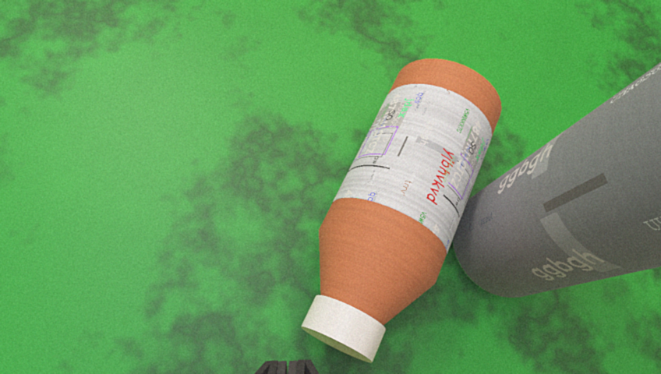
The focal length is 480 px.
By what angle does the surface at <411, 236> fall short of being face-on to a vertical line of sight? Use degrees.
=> 11 deg
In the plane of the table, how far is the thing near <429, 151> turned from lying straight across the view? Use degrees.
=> 64 deg
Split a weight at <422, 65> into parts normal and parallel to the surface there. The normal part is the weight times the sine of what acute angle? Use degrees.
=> 45 deg
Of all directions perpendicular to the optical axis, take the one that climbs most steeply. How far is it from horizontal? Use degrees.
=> 22 deg
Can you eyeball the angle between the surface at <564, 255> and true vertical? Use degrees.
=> 0 deg
